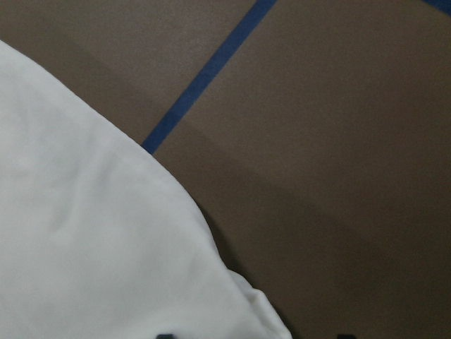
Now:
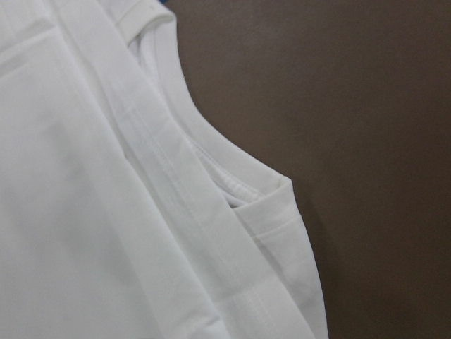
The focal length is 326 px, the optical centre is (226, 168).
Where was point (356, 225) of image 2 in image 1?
out of view
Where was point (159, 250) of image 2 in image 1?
out of view
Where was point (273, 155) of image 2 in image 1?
out of view
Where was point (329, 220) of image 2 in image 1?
out of view
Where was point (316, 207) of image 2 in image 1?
out of view
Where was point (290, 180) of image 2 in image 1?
out of view
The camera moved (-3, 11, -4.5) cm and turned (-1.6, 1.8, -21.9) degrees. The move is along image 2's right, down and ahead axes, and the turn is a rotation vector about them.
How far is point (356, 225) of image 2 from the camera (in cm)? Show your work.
Same point in image 1: out of view, so can't triangulate
Depth ≈ 20.0 cm
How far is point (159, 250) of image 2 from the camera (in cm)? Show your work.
Same point in image 1: out of view, so can't triangulate
Depth ≈ 21.1 cm
